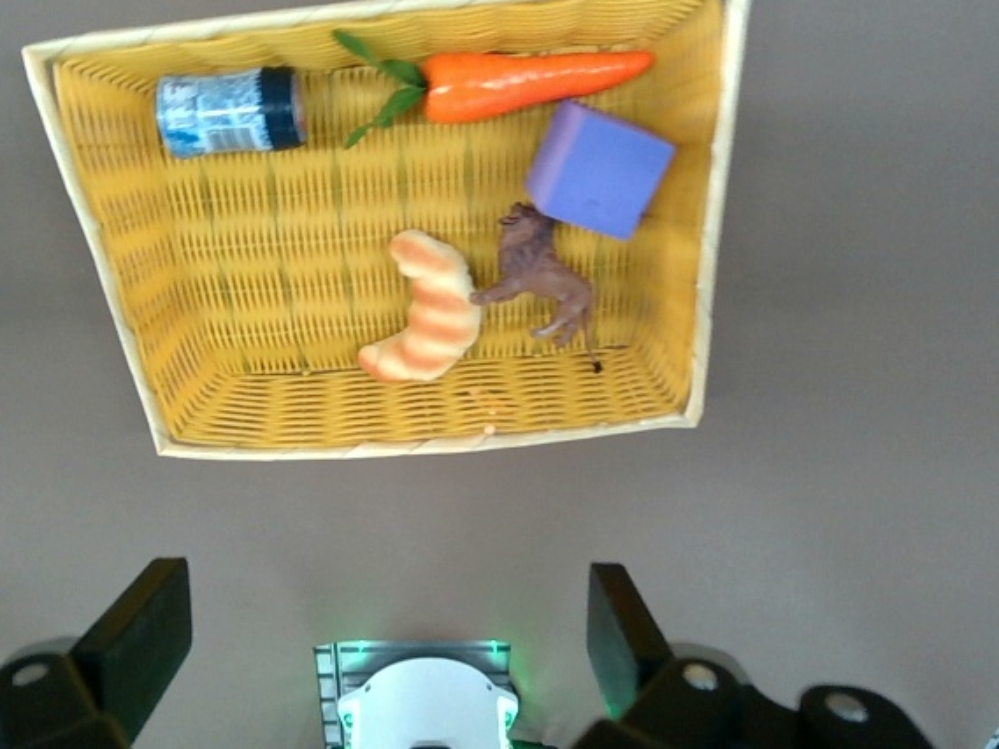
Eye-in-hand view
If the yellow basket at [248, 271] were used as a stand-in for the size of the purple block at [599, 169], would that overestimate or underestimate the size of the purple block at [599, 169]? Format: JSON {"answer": "overestimate"}
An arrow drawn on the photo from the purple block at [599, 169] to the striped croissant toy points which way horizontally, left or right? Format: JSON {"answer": "left"}
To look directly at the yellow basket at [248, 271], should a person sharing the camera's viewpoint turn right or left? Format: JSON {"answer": "left"}
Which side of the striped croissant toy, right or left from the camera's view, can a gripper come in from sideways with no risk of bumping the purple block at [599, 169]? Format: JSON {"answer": "left"}
